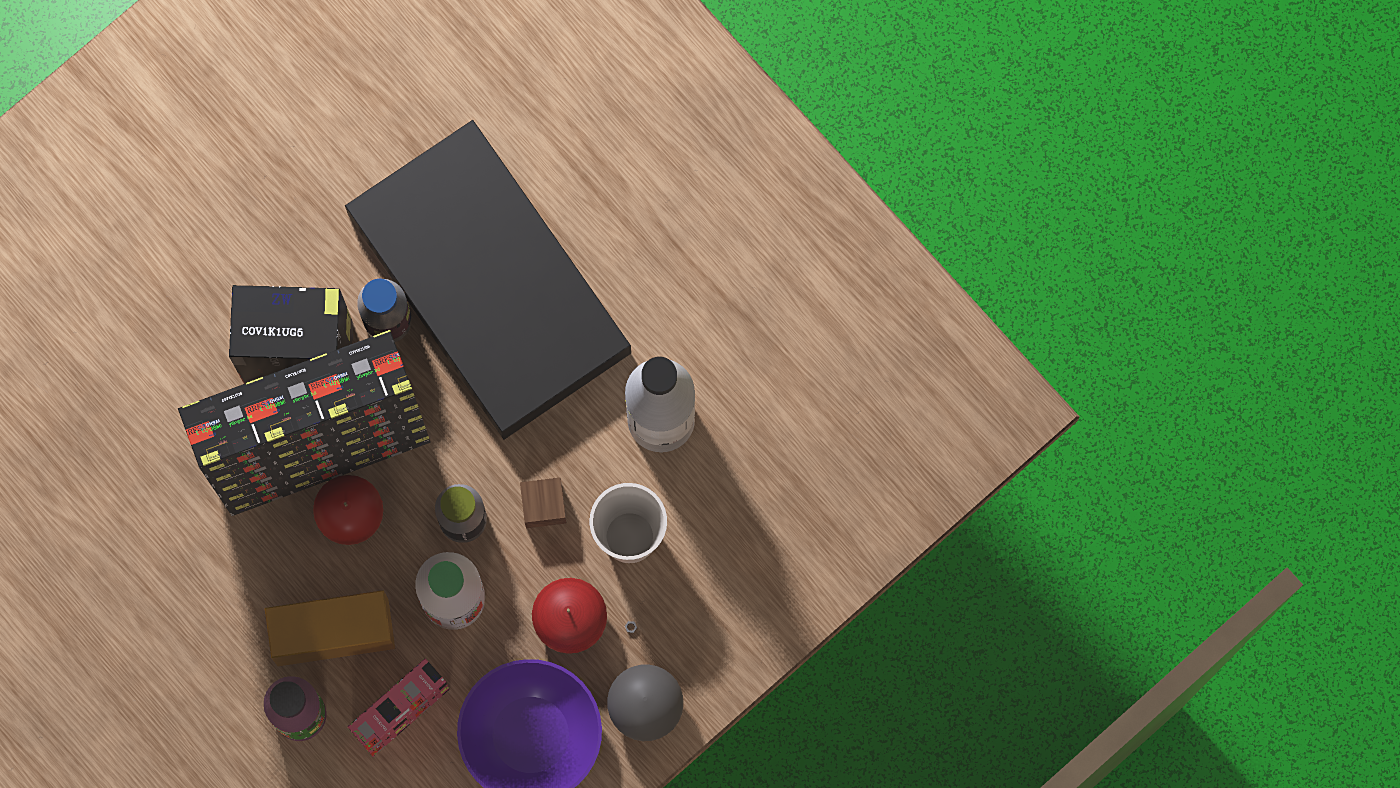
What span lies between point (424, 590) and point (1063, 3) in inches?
52.60

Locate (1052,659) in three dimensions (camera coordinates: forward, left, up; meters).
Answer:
(4.972, -0.370, -0.279)

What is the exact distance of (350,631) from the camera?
161.49 inches

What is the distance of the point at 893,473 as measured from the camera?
13.757ft

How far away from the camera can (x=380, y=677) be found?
4.162 metres

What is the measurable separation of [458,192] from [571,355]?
17.8 centimetres

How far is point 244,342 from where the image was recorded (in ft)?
13.266

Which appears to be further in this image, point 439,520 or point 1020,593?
point 1020,593

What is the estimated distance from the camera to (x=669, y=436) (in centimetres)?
411.5

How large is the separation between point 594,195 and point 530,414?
0.215 metres

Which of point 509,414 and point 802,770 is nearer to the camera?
point 509,414

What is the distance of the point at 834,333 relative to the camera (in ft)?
13.826

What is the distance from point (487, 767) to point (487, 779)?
0.015 meters

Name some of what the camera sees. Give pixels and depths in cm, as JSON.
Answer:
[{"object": "cup", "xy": [628, 522], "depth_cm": 418.1}, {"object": "bottle", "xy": [295, 708], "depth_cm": 402.7}]

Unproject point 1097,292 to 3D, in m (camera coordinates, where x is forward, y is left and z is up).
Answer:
(5.039, -0.423, 0.108)

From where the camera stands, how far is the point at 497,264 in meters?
4.180

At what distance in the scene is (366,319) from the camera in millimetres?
4132

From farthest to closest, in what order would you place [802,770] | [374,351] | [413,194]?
[802,770]
[413,194]
[374,351]
